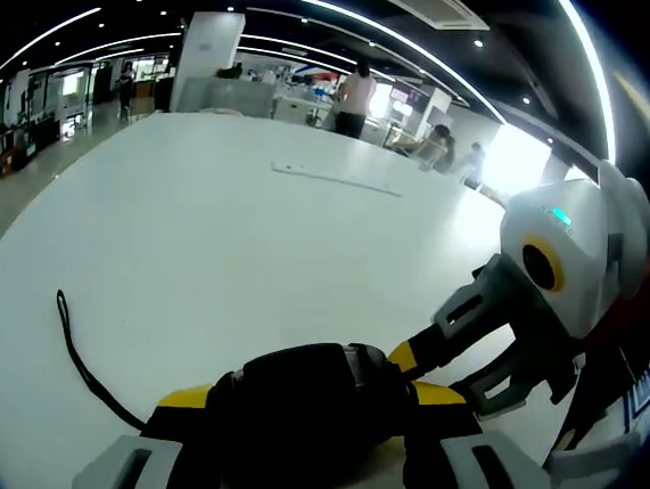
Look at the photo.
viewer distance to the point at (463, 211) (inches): 28
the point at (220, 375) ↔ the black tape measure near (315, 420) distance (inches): 4
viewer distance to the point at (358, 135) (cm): 268
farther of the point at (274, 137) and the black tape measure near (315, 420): point at (274, 137)
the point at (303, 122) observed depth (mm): 2752
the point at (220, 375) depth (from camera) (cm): 13
